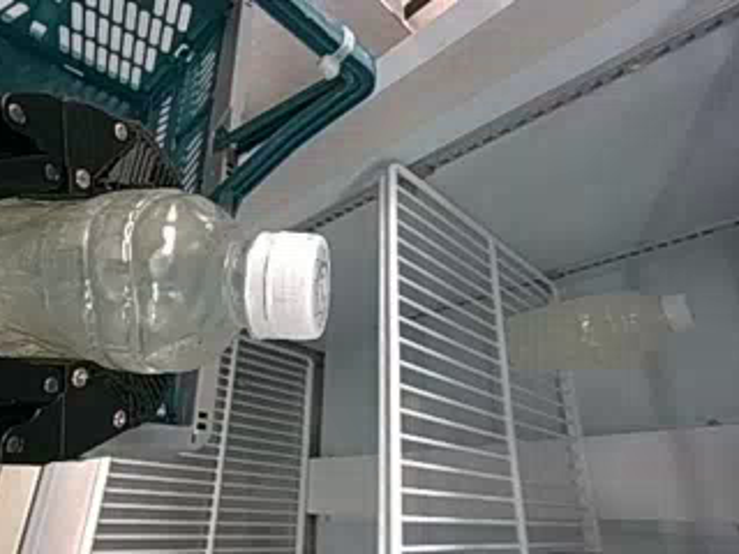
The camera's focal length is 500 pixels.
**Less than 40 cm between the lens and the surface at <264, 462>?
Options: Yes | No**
No

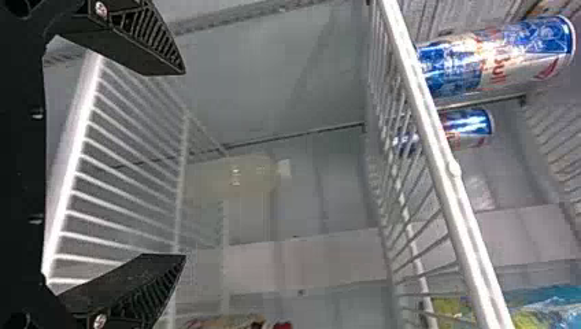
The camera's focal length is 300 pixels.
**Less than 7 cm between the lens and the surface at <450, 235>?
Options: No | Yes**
No

